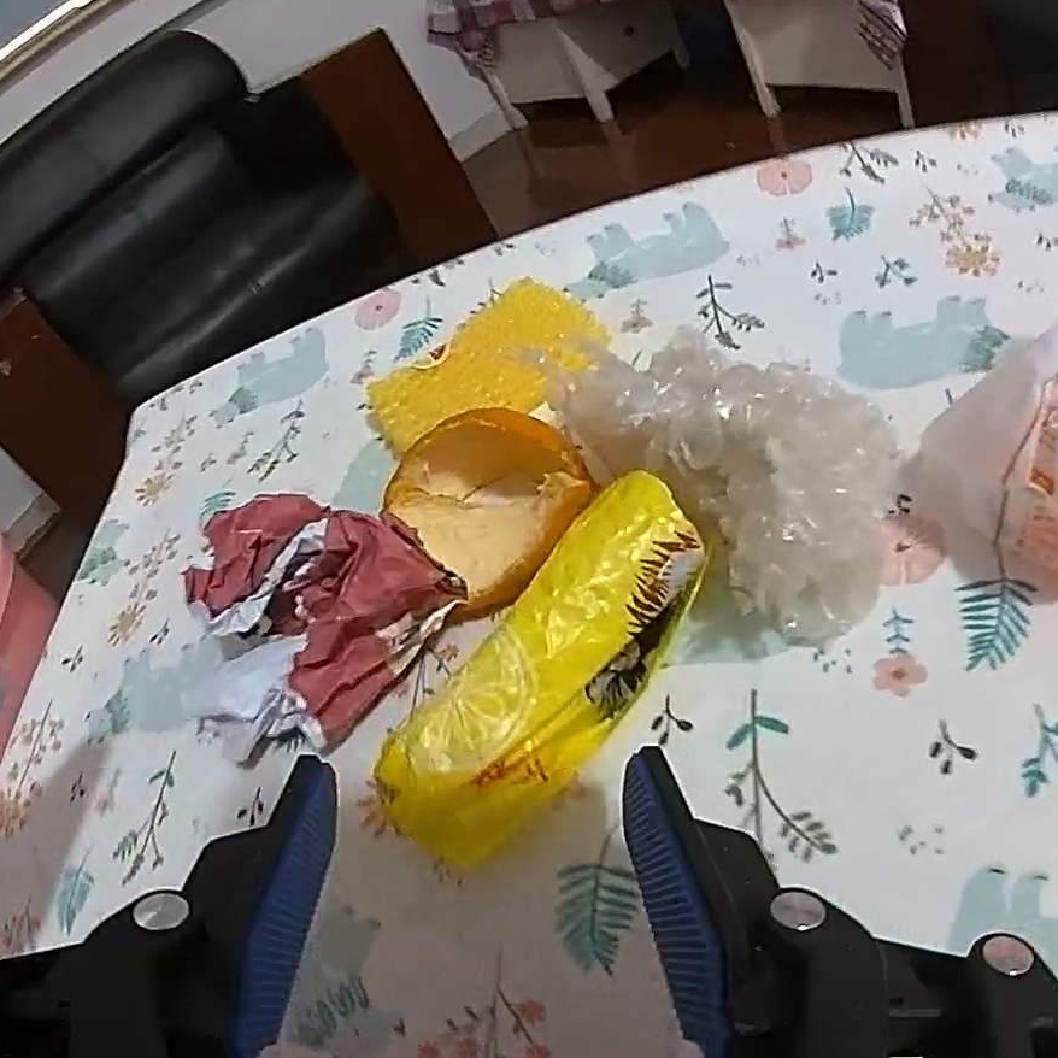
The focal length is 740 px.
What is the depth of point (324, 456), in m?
0.282
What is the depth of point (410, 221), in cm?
117.6
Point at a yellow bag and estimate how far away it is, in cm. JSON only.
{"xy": [491, 750], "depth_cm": 15.0}
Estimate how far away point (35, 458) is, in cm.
97.5
